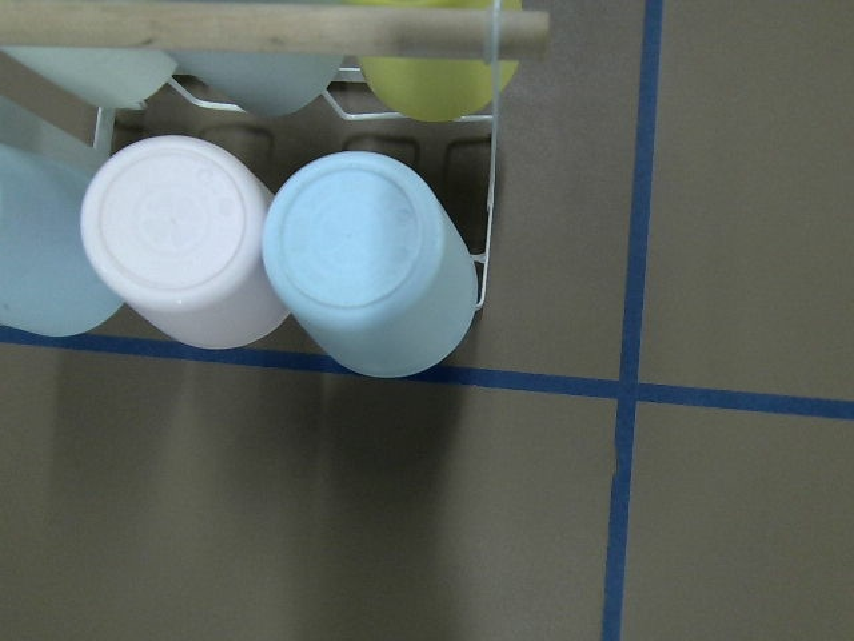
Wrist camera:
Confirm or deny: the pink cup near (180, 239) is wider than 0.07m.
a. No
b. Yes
a.
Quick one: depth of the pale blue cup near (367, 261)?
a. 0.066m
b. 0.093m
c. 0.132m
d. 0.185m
d.
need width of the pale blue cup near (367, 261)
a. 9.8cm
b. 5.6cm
b.
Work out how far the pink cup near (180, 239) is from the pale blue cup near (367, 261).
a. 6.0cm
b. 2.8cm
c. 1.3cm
a.
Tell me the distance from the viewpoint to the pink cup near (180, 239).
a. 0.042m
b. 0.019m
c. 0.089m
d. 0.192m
d.
